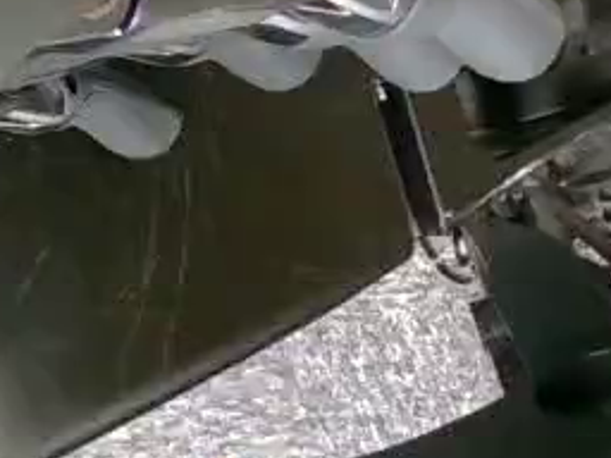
The camera's distance to the point at 187,122 comes out to 18.6 centimetres.
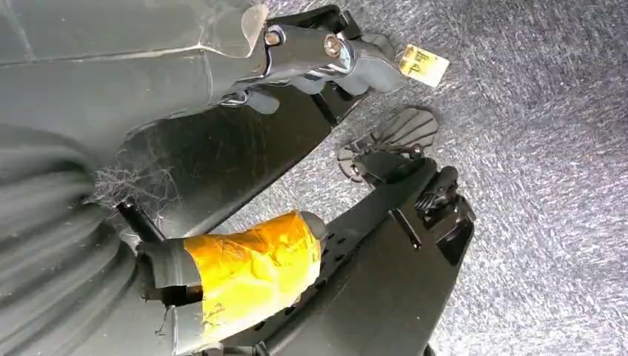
The camera's distance to the point at 369,326 comes out to 19.5 centimetres.
